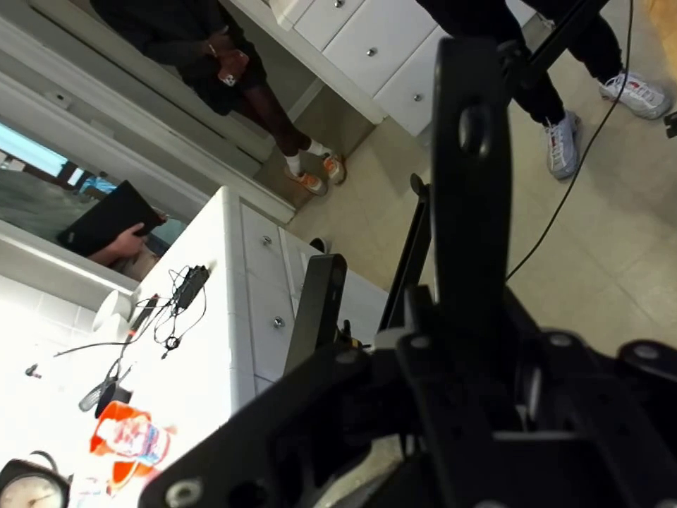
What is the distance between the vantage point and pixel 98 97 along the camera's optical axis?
275.0 cm

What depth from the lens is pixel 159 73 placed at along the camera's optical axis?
3363mm

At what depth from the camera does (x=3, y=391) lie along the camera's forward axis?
1375 millimetres

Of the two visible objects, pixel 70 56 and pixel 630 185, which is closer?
pixel 630 185

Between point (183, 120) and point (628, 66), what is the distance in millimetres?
2635

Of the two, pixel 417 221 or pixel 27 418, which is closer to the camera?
pixel 417 221

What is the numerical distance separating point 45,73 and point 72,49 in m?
0.500

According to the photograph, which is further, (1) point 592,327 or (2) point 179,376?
(1) point 592,327

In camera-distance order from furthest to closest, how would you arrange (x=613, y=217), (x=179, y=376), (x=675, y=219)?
(x=613, y=217)
(x=675, y=219)
(x=179, y=376)

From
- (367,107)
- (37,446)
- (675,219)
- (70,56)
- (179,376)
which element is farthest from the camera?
(70,56)

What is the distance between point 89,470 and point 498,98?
133.2cm

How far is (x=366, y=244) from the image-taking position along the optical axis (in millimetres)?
2580

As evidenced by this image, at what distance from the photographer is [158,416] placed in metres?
1.149

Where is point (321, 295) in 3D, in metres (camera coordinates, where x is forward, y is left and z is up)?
(0.524, 0.016, -0.042)

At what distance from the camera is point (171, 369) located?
1223 millimetres

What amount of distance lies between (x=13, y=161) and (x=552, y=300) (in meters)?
2.931

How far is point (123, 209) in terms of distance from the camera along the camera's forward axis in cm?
210.9

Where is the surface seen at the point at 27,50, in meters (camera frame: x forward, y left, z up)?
(2.574, 1.479, 0.973)

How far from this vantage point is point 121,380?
143.7cm

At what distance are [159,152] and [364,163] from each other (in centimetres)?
116.2

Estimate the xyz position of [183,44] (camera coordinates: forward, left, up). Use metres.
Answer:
(2.361, 0.687, 0.934)

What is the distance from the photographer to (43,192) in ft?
7.571

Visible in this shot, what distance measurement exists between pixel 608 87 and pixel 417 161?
99.5 centimetres
